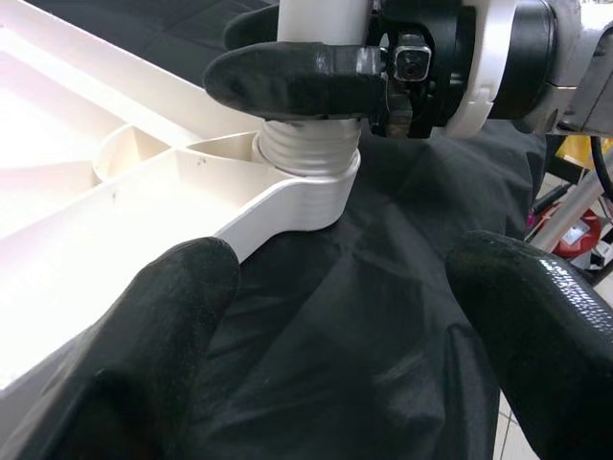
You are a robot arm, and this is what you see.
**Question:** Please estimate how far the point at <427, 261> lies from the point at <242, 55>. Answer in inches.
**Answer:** 4.9 in

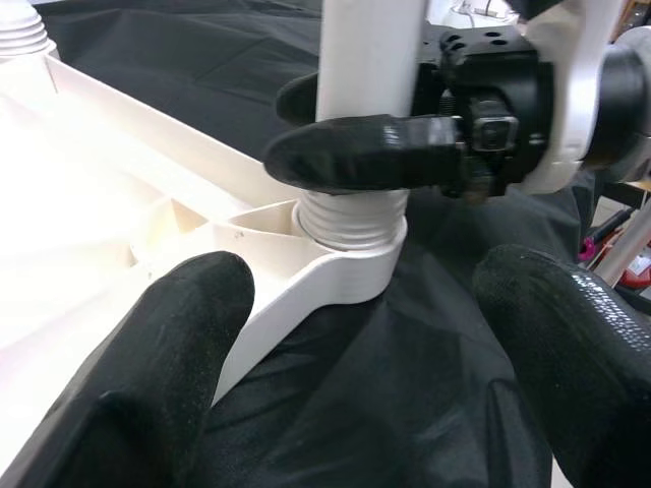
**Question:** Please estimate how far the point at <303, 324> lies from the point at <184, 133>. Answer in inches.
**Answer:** 4.8 in

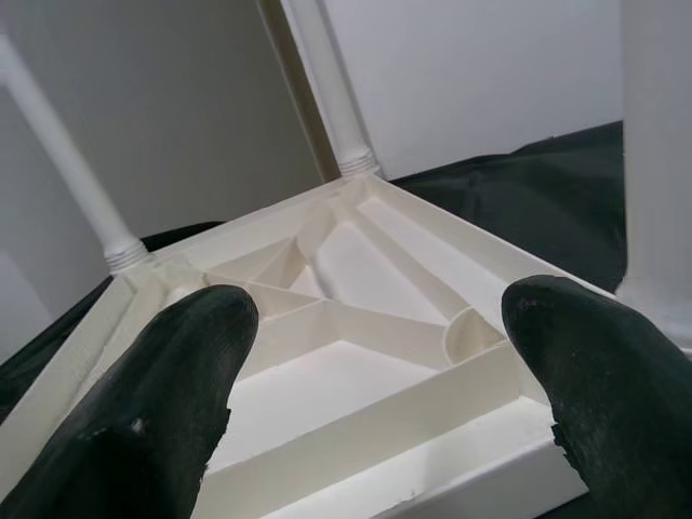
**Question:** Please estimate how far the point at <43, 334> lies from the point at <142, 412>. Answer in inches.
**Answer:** 20.0 in

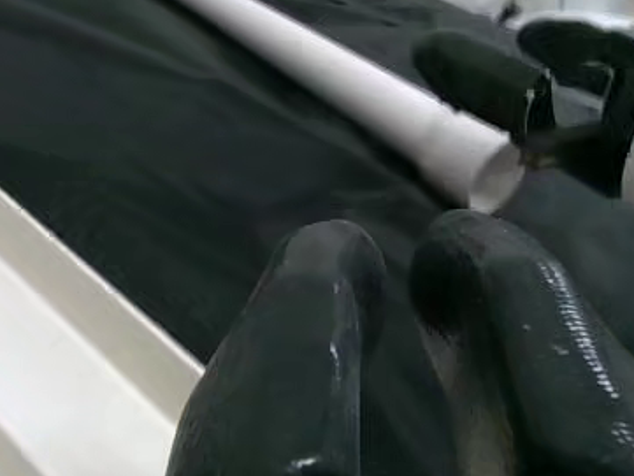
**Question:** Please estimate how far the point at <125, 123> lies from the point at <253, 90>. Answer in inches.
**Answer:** 3.6 in

